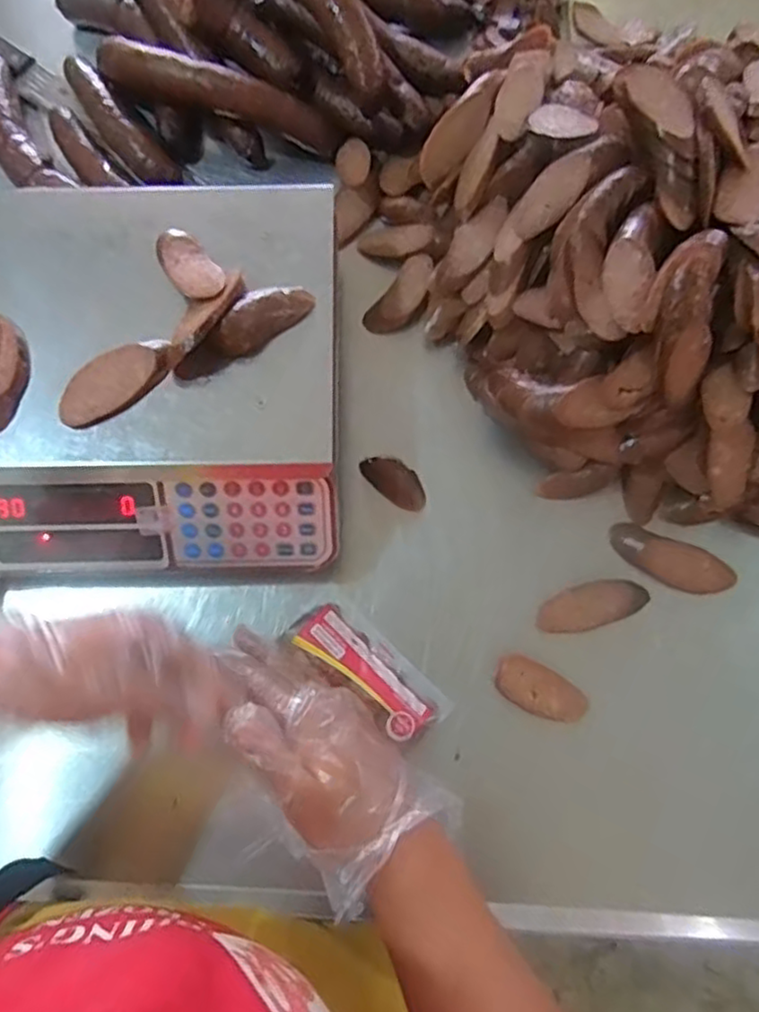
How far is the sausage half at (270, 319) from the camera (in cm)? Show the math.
Opposite edges: (216, 350), (301, 288)
True size ≈ 8.3 cm
Size in the image = sqrt((301 - 216)^2 + (350 - 288)^2) = 105 px
Focal length ≈ 680 px
Depth = focal length * true size / size in the image = 680 * 8.3 / 105 = 53.8 cm
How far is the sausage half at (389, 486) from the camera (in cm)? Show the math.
Opposite edges: (365, 458), (424, 506)
True size ≈ 7.0 cm
Size in the image = sqrt((424 - 365)^2 + (506 - 458)^2) = 76 px
Depth = focal length * true size / size in the image = 680 * 7.0 / 76 = 62.6 cm
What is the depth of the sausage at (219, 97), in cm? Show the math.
Opposite edges: (97, 52), (341, 135)
True size ≈ 25.3 cm
Size in the image = sqrt((341 - 97)^2 + (135 - 52)^2) = 258 px
Depth = focal length * true size / size in the image = 680 * 25.3 / 258 = 66.7 cm
